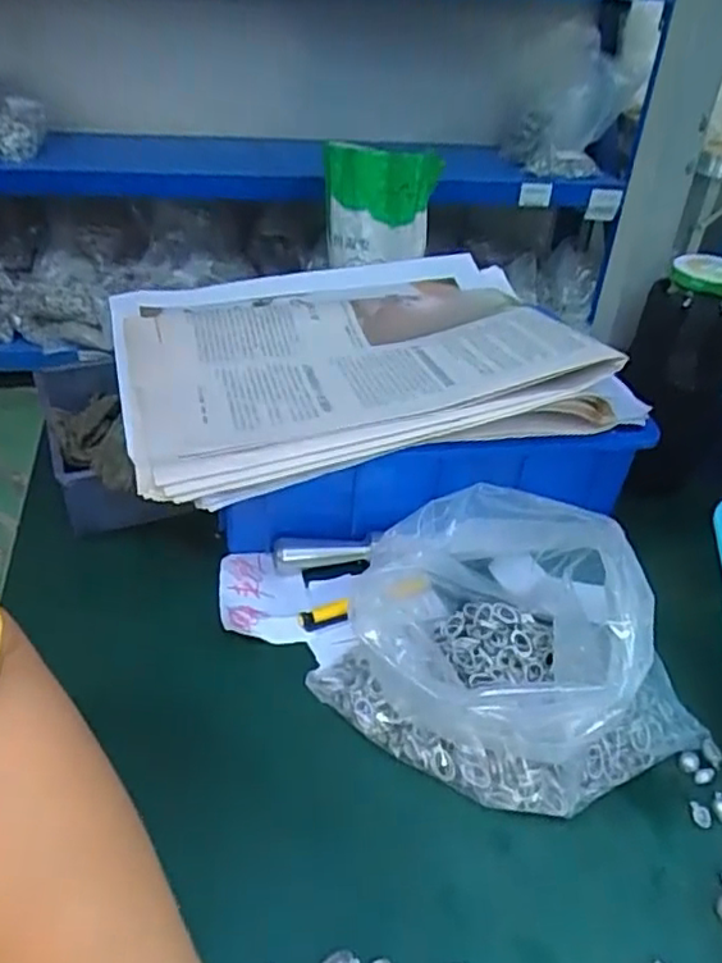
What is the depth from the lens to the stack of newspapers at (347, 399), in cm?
52.1
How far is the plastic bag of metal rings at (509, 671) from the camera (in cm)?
38.2
